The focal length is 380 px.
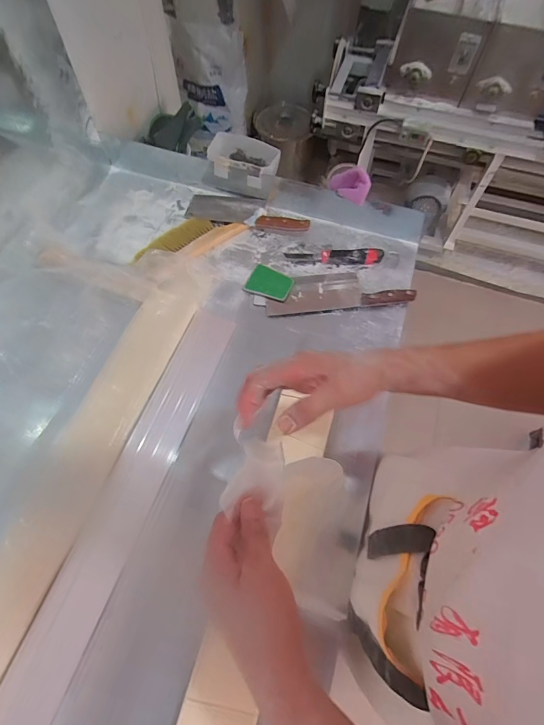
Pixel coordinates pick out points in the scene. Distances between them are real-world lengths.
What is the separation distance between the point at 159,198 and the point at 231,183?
7.27 inches

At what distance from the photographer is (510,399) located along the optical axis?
1.309 ft

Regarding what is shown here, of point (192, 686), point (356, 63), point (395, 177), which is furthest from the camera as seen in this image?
point (395, 177)

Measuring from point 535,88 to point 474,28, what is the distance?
1.077 feet

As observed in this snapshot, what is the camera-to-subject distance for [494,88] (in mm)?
1316

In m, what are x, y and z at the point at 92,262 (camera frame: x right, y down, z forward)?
(-0.385, -0.216, 0.819)

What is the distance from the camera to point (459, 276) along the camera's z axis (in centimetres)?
203.1

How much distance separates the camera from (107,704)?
1.878ft

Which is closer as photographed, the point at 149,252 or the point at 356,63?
the point at 149,252

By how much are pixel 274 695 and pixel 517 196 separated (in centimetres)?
247.0

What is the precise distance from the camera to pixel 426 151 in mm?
1565

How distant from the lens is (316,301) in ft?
2.754

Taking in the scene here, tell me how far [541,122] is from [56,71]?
1.593 metres

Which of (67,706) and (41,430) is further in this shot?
(41,430)

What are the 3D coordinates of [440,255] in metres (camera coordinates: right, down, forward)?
(0.896, -0.572, 2.025)

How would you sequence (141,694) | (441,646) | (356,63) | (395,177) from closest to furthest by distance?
(441,646)
(141,694)
(356,63)
(395,177)

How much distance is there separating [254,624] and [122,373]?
54.7 centimetres

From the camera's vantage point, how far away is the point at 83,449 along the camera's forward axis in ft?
2.352

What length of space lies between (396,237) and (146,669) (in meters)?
1.017

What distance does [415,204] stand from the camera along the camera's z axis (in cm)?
186.4

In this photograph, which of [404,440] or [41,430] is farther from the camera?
[404,440]

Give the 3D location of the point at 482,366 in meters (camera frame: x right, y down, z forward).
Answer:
(0.213, 0.004, 0.386)

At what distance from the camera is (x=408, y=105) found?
140.2 centimetres
